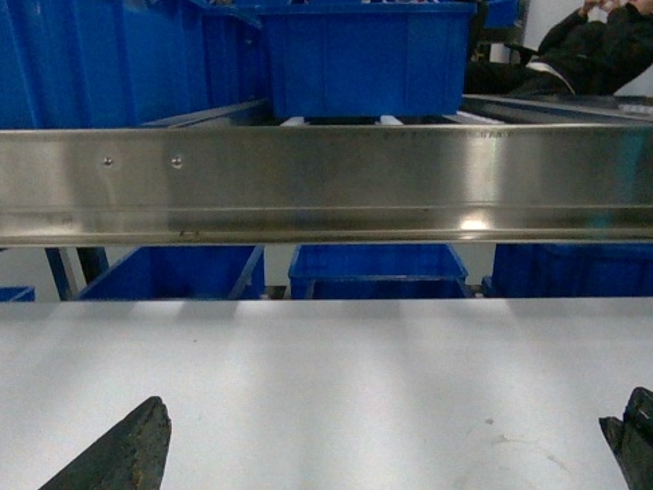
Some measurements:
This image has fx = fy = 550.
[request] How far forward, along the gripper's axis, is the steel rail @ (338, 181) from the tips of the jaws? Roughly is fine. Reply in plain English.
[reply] Depth-wise, along the approach, the steel rail @ (338, 181) lies in front of the fingers by 14 in.
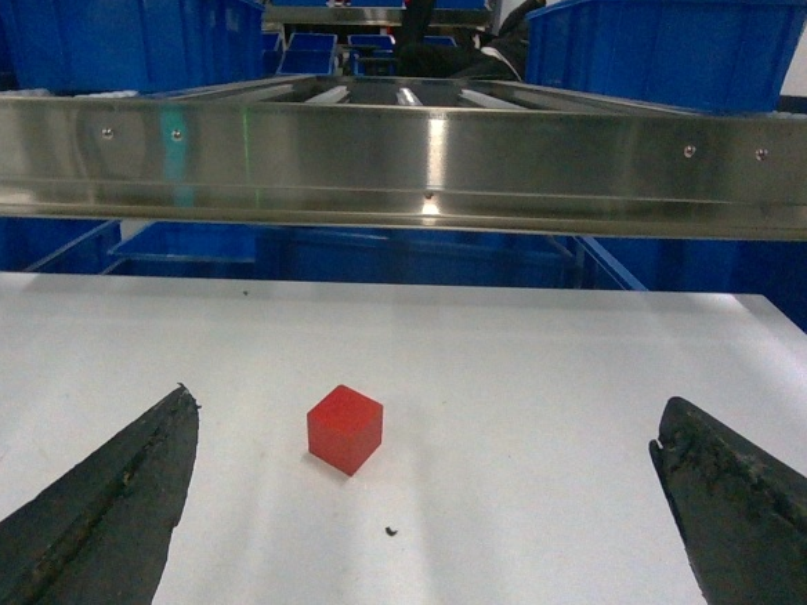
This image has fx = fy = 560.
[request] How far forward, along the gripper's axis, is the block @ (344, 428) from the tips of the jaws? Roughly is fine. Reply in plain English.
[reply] Depth-wise, along the approach, the block @ (344, 428) lies in front of the fingers by 7 in.
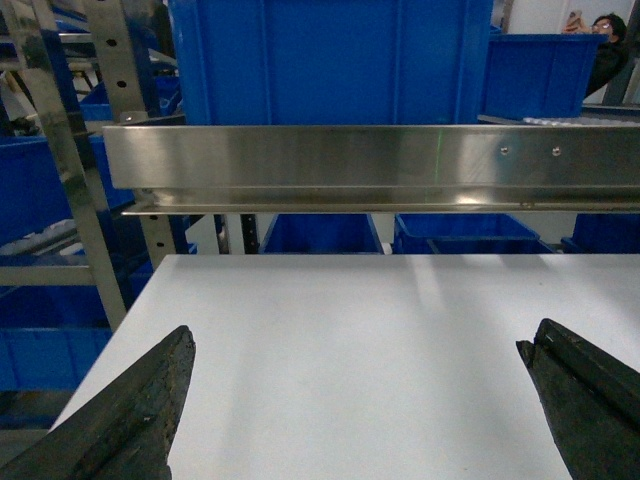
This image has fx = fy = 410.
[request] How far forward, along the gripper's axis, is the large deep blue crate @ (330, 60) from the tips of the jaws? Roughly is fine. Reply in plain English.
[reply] Depth-wise, along the approach, the large deep blue crate @ (330, 60) lies in front of the fingers by 15 in.
